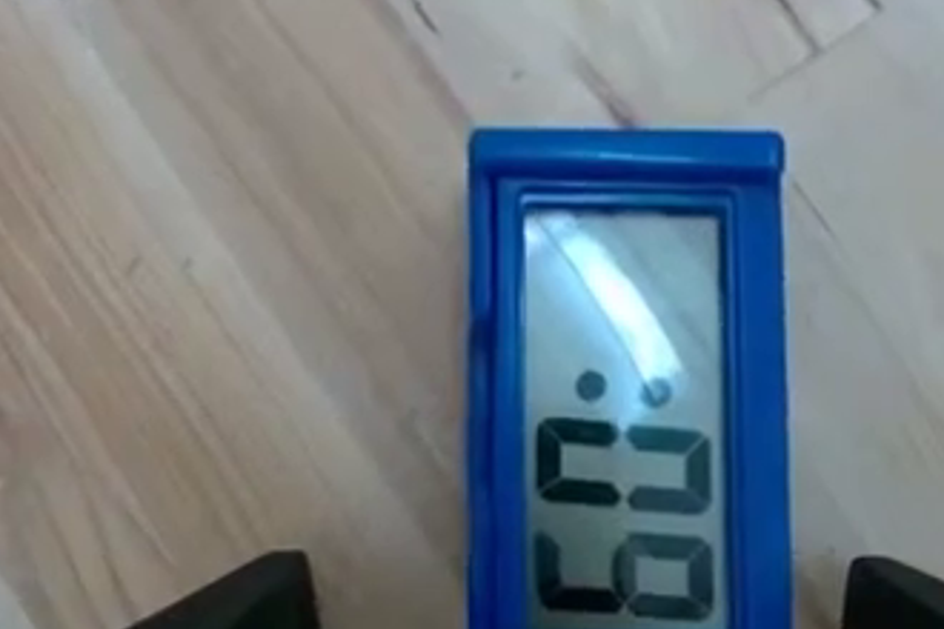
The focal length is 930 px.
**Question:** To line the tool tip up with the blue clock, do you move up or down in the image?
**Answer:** up

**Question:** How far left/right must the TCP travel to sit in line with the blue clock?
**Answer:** right: 0.3 centimeters

